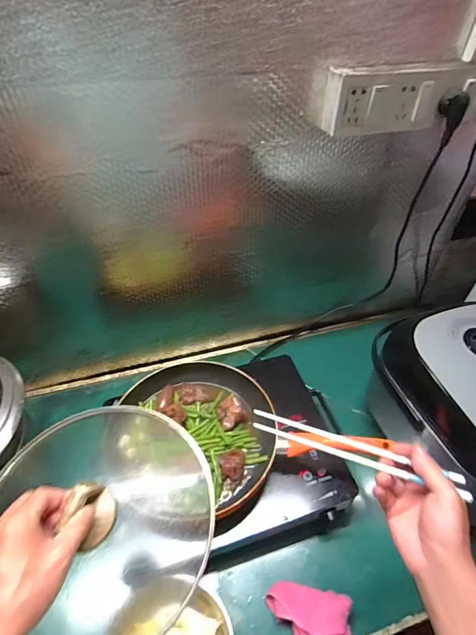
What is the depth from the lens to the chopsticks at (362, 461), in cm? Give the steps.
Edge pixels: (253, 422), (471, 495)
Actual size across the line of sight: about 26.7 cm
Size in the image = sqrt((471 - 253)^2 + (495 - 422)^2) = 230 px
Focal length: about 370 px
Depth = focal length * actual size / size in the image = 370 * 26.7 / 230 = 43.0 cm
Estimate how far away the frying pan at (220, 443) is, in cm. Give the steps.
Edge pixels: (135, 383), (247, 513)
Actual size across the line of sight: about 30.0 cm
Size in the image = sqrt((247 - 135)^2 + (513 - 383)^2) = 172 px
Depth = focal length * actual size / size in the image = 370 * 30.0 / 172 = 64.5 cm
